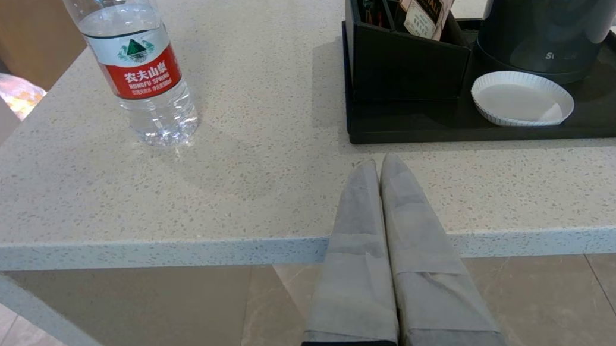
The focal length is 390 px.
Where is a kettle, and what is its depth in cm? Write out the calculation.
Position in the image: (549, 10)
Endpoints: (486, 3), (608, 32)
Span in the image = √((608 - 486)² + (32 - 3)²) = 125 px
Real span ≈ 13.3 cm
Depth = focal length · real span / span in the image = 390 · 13.3 / 125 = 41.5 cm
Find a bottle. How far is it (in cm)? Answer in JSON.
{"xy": [108, 0], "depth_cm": 27.4}
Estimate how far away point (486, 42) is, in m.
0.47
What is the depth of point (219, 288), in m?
0.95
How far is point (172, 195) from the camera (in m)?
0.34
